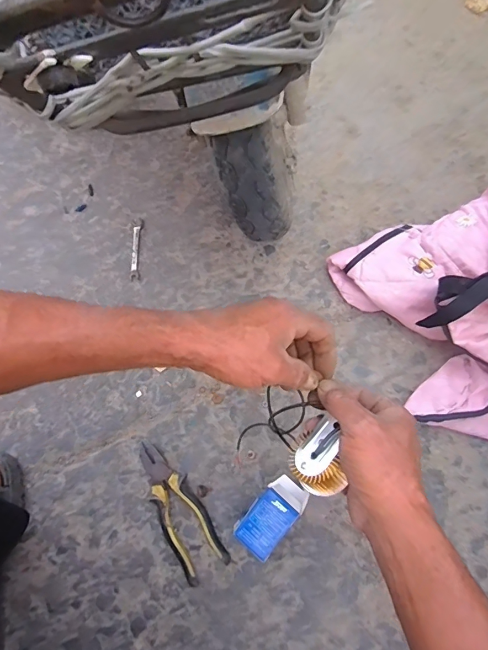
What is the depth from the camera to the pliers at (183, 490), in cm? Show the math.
Edges: (141, 442), (196, 586)
True size across the view ≈ 21.0 cm
Apparent size = √((196 − 141)² + (586 − 442)²) = 154 px
Focal length ≈ 420 px
Distance = focal length × true size ÷ apparent size = 420 × 21.0 ÷ 154 = 57.3 cm
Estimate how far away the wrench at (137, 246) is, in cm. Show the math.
Edges: (138, 219), (134, 279)
True size across the view ≈ 10.5 cm
Apparent size = √((138 − 134)² + (279 − 219)²) = 60 px
Distance = focal length × true size ÷ apparent size = 420 × 10.5 ÷ 60 = 73.5 cm
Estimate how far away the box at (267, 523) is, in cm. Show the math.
Edges: (299, 484), (246, 548)
True size across the view ≈ 10.9 cm
Apparent size = √((299 − 246)² + (548 − 484)²) = 83 px
Distance = focal length × true size ÷ apparent size = 420 × 10.9 ÷ 83 = 55.2 cm
